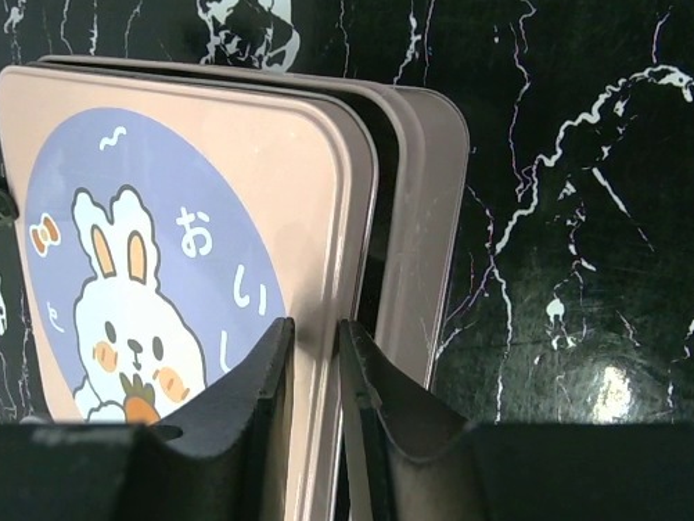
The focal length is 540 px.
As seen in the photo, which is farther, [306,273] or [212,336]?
[212,336]

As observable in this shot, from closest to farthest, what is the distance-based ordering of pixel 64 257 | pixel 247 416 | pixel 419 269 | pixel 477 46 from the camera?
pixel 247 416
pixel 419 269
pixel 477 46
pixel 64 257

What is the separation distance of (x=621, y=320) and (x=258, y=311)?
0.397ft

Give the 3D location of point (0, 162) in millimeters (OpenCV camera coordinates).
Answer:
(-232, -66, 350)

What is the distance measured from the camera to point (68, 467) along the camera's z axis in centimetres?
3.2

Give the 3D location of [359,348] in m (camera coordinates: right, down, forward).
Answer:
(0.003, 0.019, 0.119)

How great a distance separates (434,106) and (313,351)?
0.264 feet

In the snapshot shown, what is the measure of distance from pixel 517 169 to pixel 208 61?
0.484 ft

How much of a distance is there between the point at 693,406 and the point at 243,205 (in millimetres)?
158

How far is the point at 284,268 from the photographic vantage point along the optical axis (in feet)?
0.494

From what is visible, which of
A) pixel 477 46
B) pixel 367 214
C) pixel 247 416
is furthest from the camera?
pixel 477 46

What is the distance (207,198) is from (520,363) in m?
0.129

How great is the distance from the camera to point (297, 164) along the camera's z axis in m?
0.140

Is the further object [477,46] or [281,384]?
[477,46]

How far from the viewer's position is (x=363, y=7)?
0.205 m

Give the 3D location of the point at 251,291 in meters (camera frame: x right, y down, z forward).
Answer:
(-0.029, 0.009, 0.161)

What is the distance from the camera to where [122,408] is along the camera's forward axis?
224 mm

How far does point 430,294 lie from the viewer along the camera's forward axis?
0.179 m

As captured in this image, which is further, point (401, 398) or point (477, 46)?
point (477, 46)

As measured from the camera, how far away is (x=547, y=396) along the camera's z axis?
20.3 centimetres

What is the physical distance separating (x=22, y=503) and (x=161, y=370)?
179mm

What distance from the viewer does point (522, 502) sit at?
1.24 inches

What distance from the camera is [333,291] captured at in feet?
0.469
